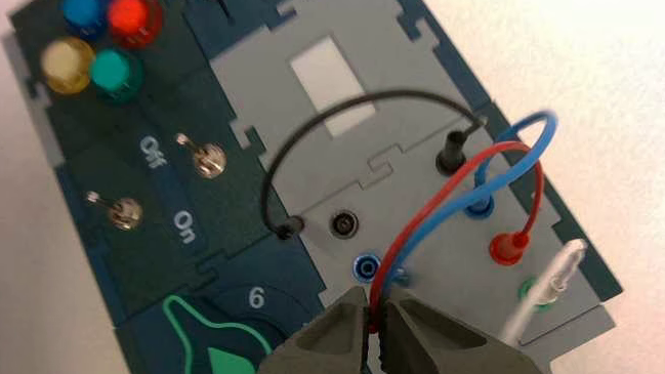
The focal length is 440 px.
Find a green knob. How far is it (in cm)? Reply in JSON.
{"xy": [115, 73], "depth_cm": 22.9}
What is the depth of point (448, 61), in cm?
20.0
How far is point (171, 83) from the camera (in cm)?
23.0
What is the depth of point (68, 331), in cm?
32.0
